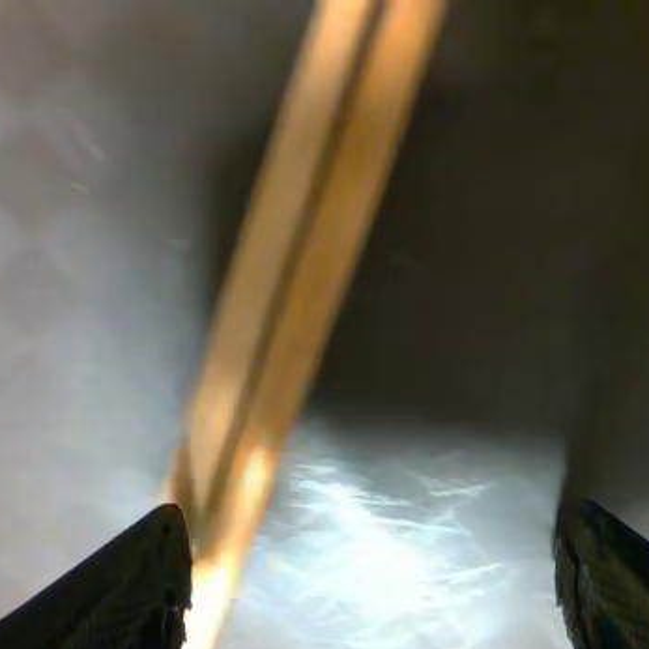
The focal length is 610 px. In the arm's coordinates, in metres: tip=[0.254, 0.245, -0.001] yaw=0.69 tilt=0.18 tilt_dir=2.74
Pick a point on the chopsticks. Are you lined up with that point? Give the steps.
Chopsticks: pixel (305, 223)
Going straight down, the gripper lands at: (368, 523)
Gap right in the image ≈ -0.010 m
Gap up in the image ≈ 0.051 m
Image right, in the arm's axes = (cos(yaw), sin(yaw)) = (cos(0.69), sin(0.69)) = (0.771, 0.637)
Image up, in the arm's axes = (-sin(yaw), cos(yaw)) = (-0.637, 0.771)
Move = gap right * image right + gap up * image up = -0.010 * (0.771, 0.637) + 0.051 * (-0.637, 0.771) = (-0.040, 0.033) m
New position = tip + move = (0.254, 0.245) + (-0.040, 0.033) = (0.214, 0.278) m
Length of the move = sqrt((-0.040)^2 + 0.033^2) = 0.052 m
Lined up (within 0.02 m)? 0.052 >= 0.02, so no
